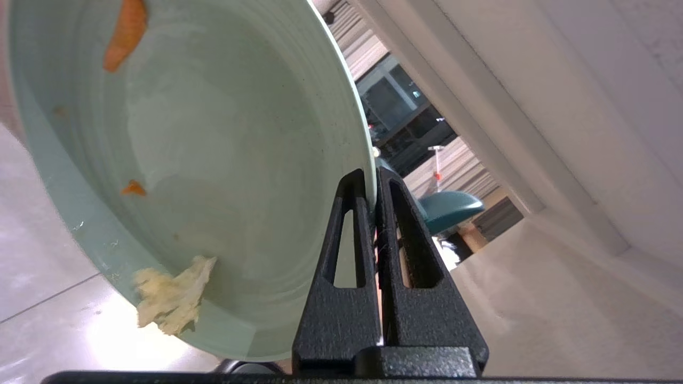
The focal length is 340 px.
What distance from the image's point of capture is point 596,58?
0.209 meters

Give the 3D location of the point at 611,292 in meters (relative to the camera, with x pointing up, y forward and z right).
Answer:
(-0.124, 0.426, 0.337)

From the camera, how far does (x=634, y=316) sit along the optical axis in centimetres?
39.0

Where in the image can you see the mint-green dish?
(224,160)

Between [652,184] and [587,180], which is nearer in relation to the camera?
[652,184]

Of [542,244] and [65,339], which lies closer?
[542,244]

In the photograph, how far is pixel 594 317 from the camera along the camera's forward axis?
0.426 m

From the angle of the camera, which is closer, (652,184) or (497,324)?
(652,184)

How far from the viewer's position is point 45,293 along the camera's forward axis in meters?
0.729

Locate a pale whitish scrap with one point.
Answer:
[171, 295]

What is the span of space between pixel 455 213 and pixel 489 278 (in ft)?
2.403

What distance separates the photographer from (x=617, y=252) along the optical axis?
0.401m

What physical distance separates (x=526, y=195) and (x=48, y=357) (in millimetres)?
934

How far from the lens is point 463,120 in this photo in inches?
22.13

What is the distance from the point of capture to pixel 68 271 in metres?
0.797

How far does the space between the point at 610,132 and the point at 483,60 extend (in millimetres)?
151

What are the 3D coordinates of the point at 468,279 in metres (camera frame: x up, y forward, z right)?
(-0.176, 0.701, 0.257)

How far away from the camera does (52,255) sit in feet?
2.596

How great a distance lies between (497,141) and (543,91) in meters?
0.211
